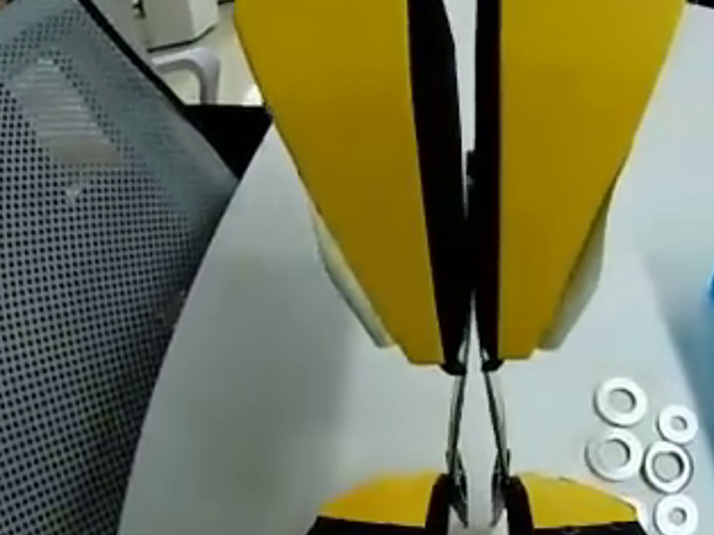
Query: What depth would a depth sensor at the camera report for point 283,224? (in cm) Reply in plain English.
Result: Seen from the camera, point 283,224 lies at a depth of 24.1cm.
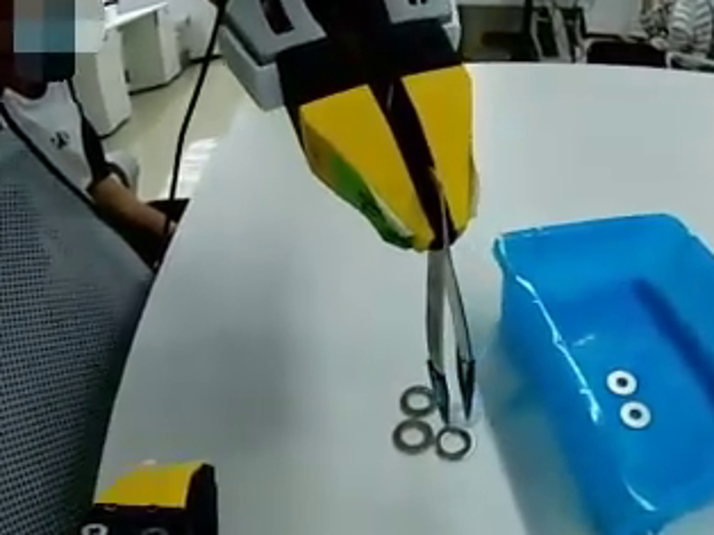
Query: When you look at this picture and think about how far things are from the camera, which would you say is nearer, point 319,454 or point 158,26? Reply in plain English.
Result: In the depth comparison of point 319,454 and point 158,26, the closer one is point 319,454.
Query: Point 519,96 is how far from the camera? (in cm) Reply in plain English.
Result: Along the camera's viewing axis, point 519,96 is 58.3cm out.
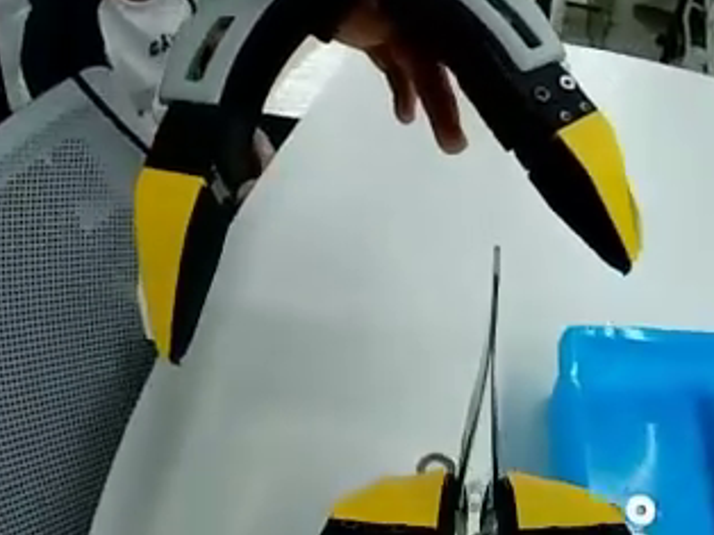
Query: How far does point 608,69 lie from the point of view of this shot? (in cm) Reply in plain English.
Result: The depth of point 608,69 is 54.6cm.
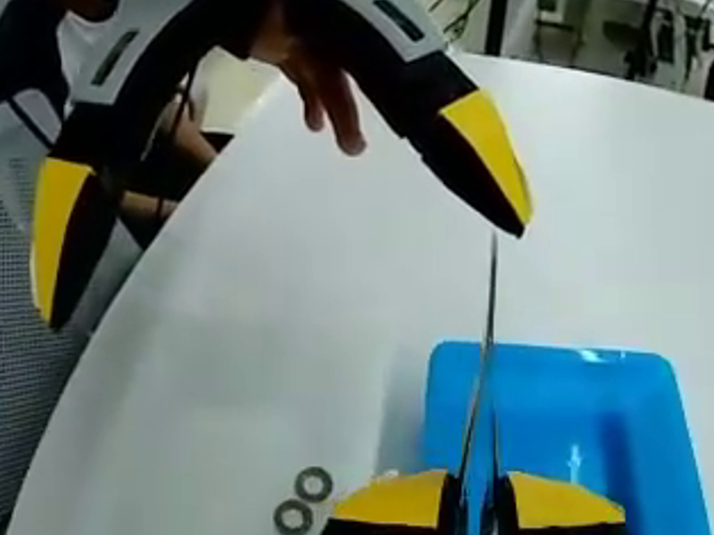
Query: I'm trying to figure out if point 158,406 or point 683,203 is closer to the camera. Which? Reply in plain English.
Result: Of point 683,203 and point 158,406, the one nearer the lens is point 158,406.
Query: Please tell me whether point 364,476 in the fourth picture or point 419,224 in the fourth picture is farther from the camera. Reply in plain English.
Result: Seen from the camera, of point 364,476 in the fourth picture and point 419,224 in the fourth picture the further one is point 419,224 in the fourth picture.
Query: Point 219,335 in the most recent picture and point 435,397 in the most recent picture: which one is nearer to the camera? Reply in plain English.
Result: Looking at point 219,335 in the most recent picture and point 435,397 in the most recent picture, what sits nearer the lens is point 435,397 in the most recent picture.
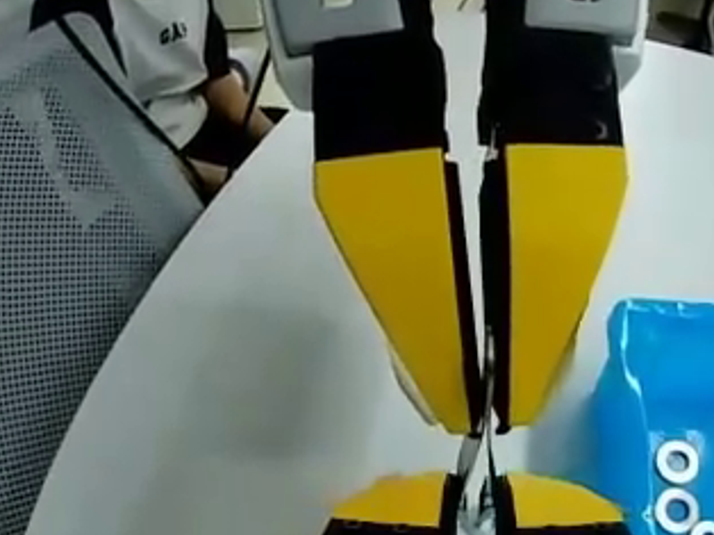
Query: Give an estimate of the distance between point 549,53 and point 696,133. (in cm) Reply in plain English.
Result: The actual distance between point 549,53 and point 696,133 is close to 38.9cm.
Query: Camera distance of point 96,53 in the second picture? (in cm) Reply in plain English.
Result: From the lens, point 96,53 in the second picture is about 265.8cm away.
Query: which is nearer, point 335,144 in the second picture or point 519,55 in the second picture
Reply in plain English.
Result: The nearer to the camera, of point 335,144 in the second picture and point 519,55 in the second picture, is point 335,144 in the second picture.
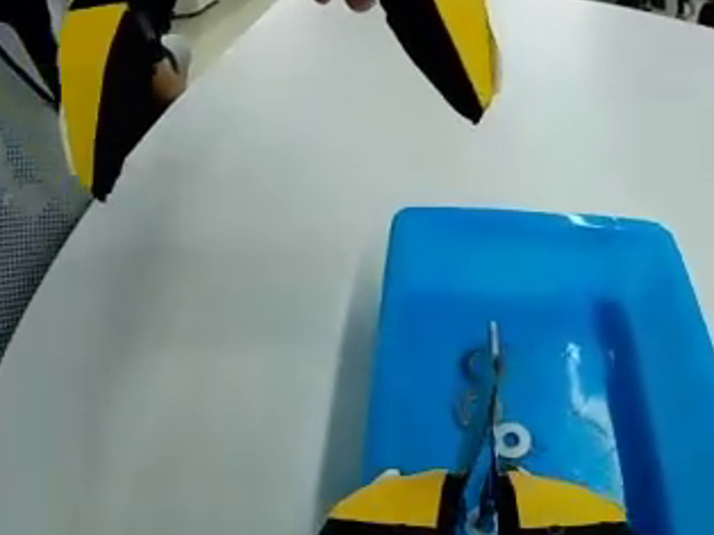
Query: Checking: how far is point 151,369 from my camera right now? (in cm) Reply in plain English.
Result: Measured from the camera, point 151,369 is 21.7cm away.
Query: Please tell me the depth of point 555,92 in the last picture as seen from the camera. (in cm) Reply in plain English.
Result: Point 555,92 in the last picture sits 36.5cm from the camera.
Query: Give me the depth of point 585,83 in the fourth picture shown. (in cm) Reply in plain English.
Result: The z-distance from the camera to point 585,83 in the fourth picture shown is 58.7cm.
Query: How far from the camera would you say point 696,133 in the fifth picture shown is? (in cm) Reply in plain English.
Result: Measured from the camera, point 696,133 in the fifth picture shown is 34.0cm away.
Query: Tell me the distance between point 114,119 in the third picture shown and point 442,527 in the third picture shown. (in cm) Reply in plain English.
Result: As the crow flies, point 114,119 in the third picture shown to point 442,527 in the third picture shown is 30.3cm.
